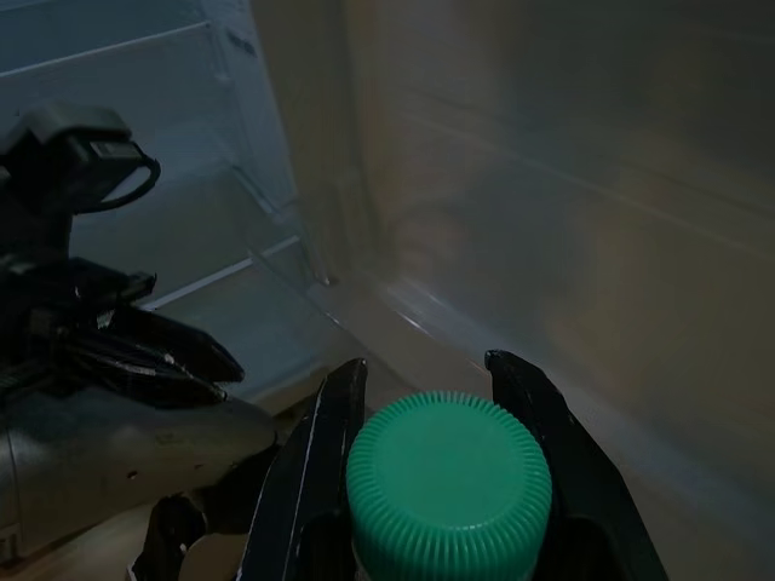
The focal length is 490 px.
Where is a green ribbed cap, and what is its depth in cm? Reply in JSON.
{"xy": [451, 483], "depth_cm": 6.7}
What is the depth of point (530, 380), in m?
0.09
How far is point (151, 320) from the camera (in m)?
0.25
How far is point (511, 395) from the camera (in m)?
0.09
